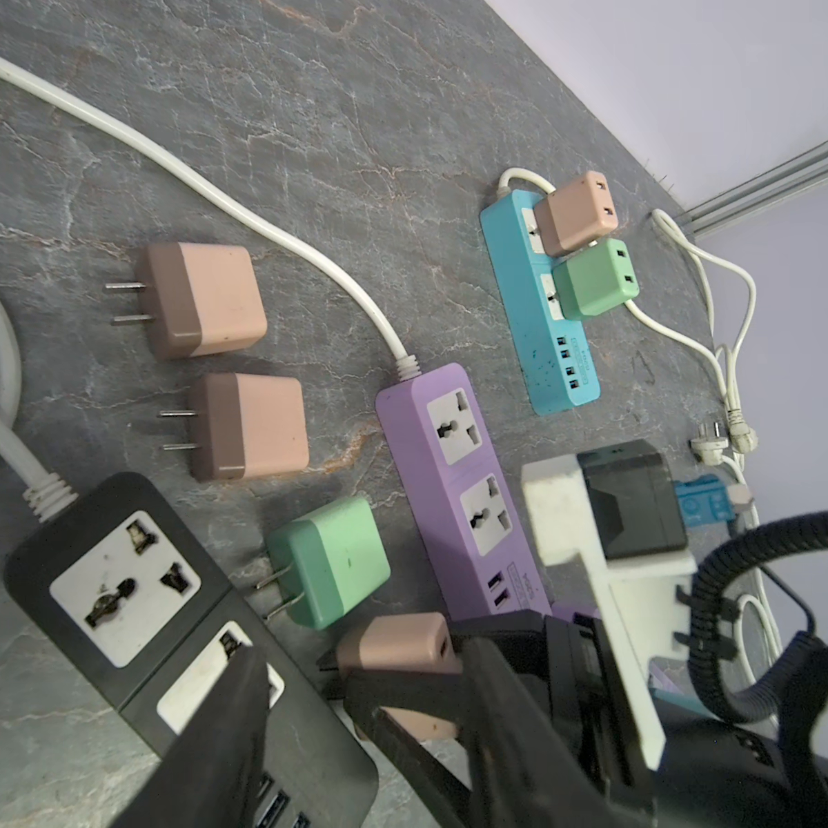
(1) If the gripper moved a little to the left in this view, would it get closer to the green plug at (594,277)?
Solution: No
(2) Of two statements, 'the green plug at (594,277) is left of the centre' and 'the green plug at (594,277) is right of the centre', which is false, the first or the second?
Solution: The first
